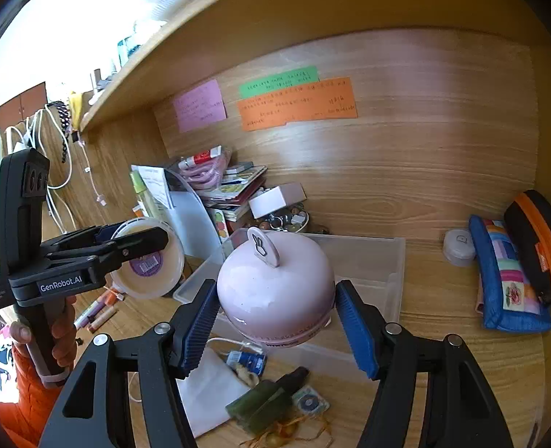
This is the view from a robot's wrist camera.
Hey, which is nearer the camera, the spot at pixel [182, 387] or the spot at pixel [195, 180]?
=> For the spot at pixel [182, 387] versus the spot at pixel [195, 180], closer to the camera is the spot at pixel [182, 387].
What's the camera depth reading for the spot at pixel [413, 328]?
=> The spot at pixel [413, 328] is at a depth of 21.2 cm.
Which of these is closer to the viewer: the spot at pixel [347, 407] or the spot at pixel [133, 303]?
=> Between the spot at pixel [347, 407] and the spot at pixel [133, 303], the one closer to the camera is the spot at pixel [347, 407].
Give the depth of the spot at pixel [125, 228] relative to the camera.
=> Seen from the camera, the spot at pixel [125, 228] lies at a depth of 15.0 cm.
So how far away from us is the spot at pixel [356, 78] in this picture?
=> From the lens, the spot at pixel [356, 78] is about 25.6 cm away.
